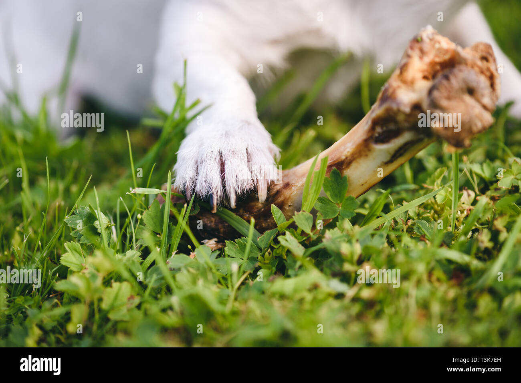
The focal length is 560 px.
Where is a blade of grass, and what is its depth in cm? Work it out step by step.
Pixel: (455, 187)
Edge pixels: (453, 231), (456, 151)
Apparent size = √((456 - 453)² + (231 - 151)²) = 80 px
Real size ≈ 3.8 cm
Depth = focal length · real size / apparent size = 560 · 3.8 / 80 = 26.6 cm
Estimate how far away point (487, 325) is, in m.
0.212
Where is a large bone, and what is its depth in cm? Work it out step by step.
Pixel: (392, 125)
Edge pixels: (202, 233), (494, 59)
Apparent size = √((494 - 202)² + (233 - 59)²) = 340 px
Real size ≈ 14.7 cm
Depth = focal length · real size / apparent size = 560 · 14.7 / 340 = 24.2 cm
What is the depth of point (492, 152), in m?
0.346
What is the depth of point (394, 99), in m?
0.238
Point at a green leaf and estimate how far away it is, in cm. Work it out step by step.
Pixel: (119, 301)
Edge pixels: (116, 320), (122, 282)
Apparent size = √((122 - 116)² + (320 - 282)²) = 38 px
Real size ≈ 1.6 cm
Depth = focal length · real size / apparent size = 560 · 1.6 / 38 = 23.6 cm
